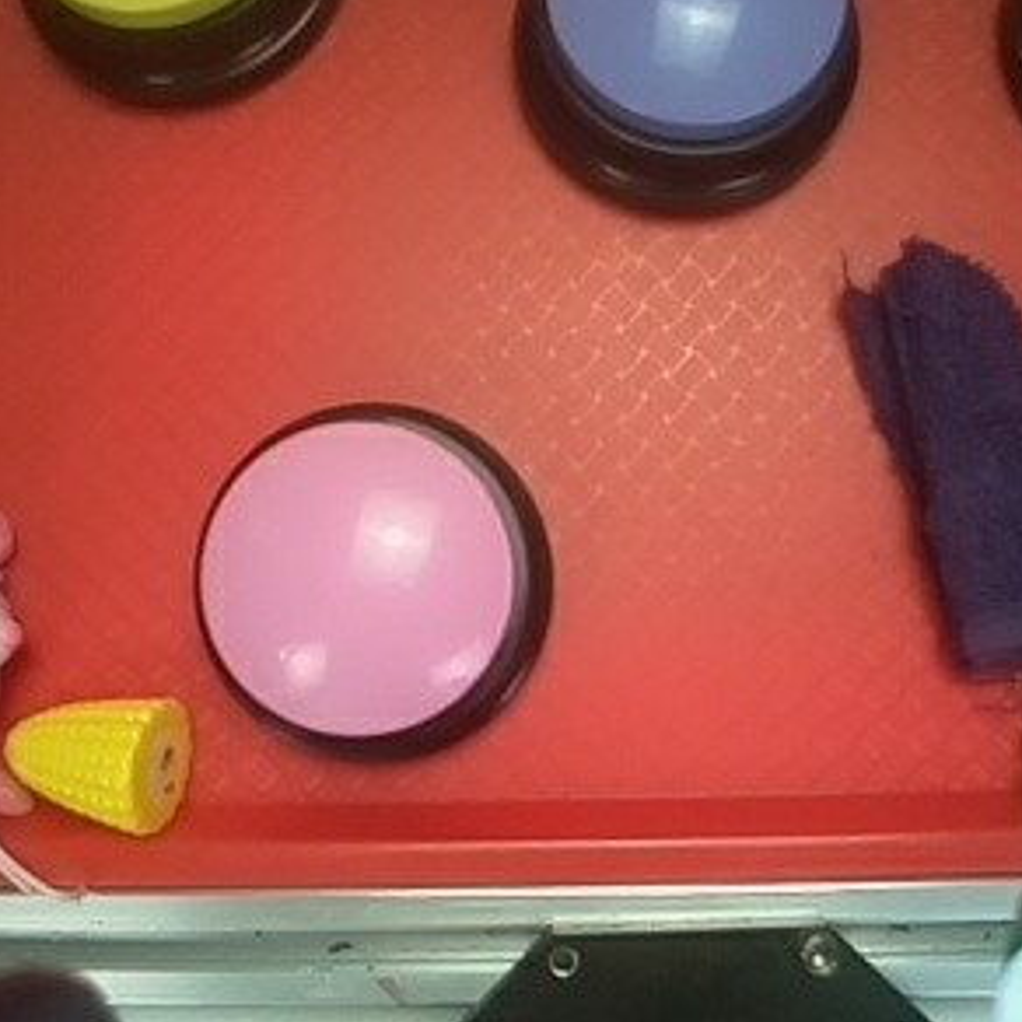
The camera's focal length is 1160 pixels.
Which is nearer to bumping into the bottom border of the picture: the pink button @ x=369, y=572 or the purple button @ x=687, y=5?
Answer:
the pink button
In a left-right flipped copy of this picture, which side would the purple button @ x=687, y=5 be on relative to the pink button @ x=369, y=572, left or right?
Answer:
left
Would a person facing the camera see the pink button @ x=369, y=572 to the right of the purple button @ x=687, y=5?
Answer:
yes
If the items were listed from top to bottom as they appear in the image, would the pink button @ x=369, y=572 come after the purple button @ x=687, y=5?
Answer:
yes
